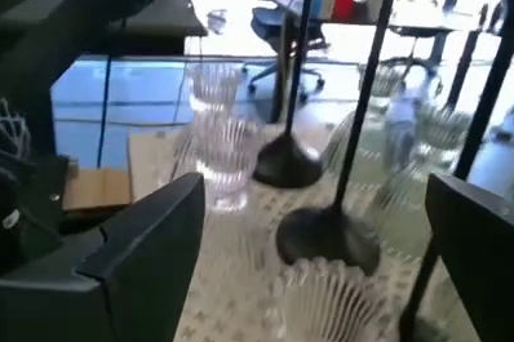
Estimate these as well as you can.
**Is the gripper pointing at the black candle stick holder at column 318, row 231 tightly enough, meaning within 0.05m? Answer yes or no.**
no

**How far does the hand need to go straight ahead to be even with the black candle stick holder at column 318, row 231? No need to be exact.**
0.12m

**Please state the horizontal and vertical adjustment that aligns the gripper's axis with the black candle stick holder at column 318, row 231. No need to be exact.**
right 0.01m; down 0.10m

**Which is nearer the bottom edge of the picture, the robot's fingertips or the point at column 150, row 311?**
the point at column 150, row 311

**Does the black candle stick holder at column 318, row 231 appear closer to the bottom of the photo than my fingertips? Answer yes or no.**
yes

